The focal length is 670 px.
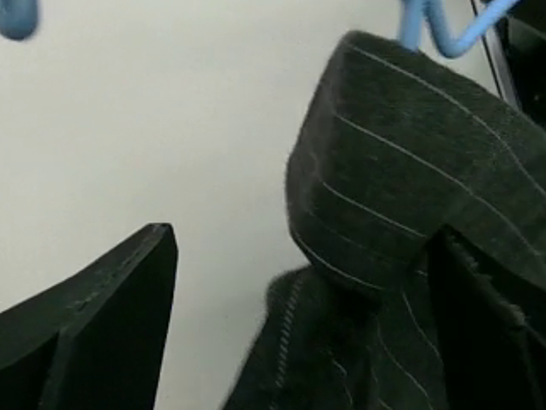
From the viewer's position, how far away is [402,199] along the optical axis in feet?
0.420

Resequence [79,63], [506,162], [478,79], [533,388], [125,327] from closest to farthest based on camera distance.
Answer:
1. [533,388]
2. [125,327]
3. [506,162]
4. [478,79]
5. [79,63]

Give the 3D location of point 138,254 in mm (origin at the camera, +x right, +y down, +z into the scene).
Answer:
(-25, 9, 124)

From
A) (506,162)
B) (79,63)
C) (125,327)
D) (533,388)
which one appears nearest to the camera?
(533,388)

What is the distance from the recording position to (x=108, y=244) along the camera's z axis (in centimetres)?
58.4

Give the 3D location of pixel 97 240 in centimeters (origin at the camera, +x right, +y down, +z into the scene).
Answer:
(-15.4, 3.1, 59.2)

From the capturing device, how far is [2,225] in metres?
0.623

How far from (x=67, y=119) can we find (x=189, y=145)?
0.131m

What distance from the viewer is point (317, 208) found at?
13.3cm

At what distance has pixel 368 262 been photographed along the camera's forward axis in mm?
135

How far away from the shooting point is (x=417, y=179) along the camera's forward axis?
0.126 m

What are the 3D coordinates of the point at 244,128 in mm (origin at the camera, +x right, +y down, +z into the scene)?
(-25, -68, 588)

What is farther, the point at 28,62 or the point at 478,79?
the point at 28,62

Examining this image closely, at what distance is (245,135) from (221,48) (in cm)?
9.2

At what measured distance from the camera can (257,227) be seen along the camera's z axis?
1.845ft

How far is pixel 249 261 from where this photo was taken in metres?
0.556

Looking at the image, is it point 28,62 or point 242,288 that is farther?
point 28,62

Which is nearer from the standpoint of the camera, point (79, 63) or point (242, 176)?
point (242, 176)

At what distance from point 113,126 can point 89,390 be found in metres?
0.553

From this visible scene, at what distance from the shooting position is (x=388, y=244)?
0.132m

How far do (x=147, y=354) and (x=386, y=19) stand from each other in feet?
1.692

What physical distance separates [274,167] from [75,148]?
194 millimetres
